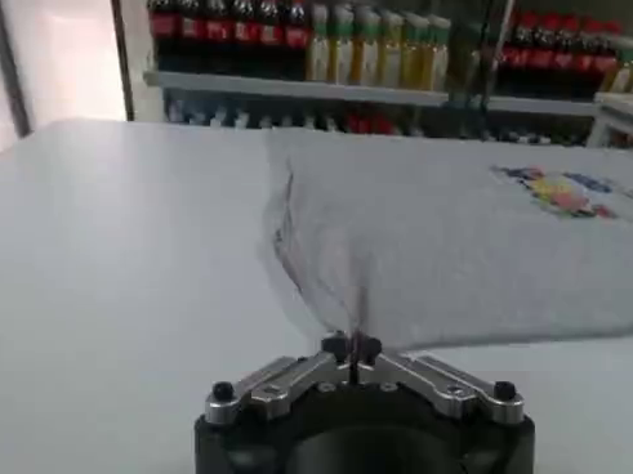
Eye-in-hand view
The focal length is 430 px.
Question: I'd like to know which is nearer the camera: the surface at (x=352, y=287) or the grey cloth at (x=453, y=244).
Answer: surface at (x=352, y=287)

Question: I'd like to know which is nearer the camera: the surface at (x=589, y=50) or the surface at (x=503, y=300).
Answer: surface at (x=503, y=300)

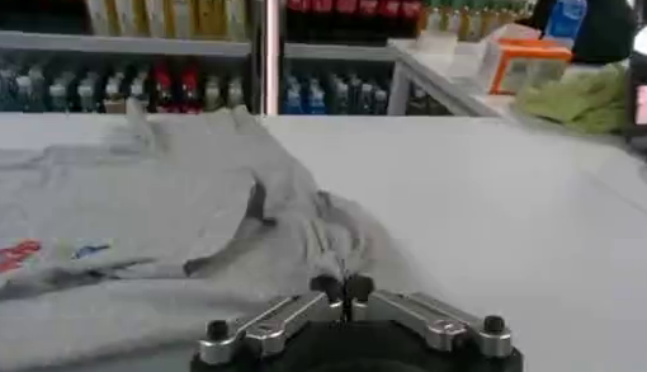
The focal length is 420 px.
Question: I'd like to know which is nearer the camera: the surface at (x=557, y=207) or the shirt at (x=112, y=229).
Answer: shirt at (x=112, y=229)

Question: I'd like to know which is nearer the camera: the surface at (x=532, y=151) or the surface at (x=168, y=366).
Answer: surface at (x=168, y=366)

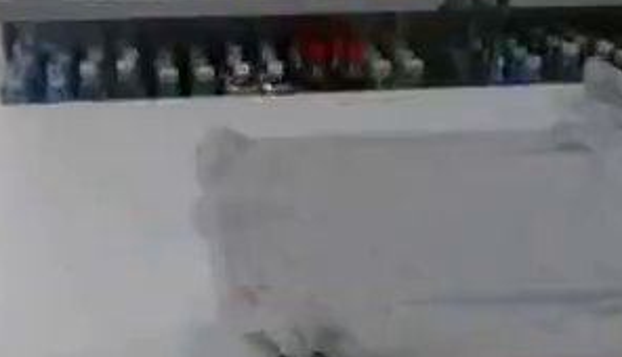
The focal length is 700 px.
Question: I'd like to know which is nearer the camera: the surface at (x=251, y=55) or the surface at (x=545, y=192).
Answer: surface at (x=545, y=192)

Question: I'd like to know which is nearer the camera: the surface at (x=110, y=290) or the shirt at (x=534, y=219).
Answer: surface at (x=110, y=290)

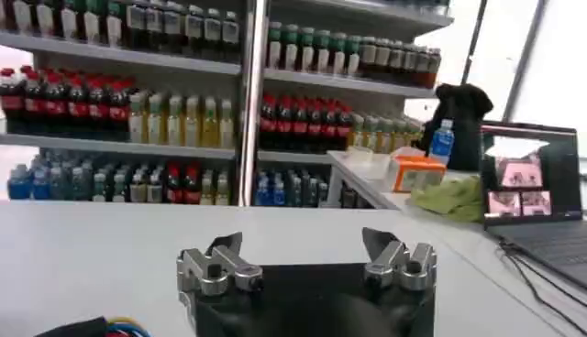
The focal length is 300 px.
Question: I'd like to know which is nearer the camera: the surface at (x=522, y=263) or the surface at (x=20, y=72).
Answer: surface at (x=522, y=263)

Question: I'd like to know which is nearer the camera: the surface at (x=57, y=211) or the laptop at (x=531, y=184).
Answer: surface at (x=57, y=211)

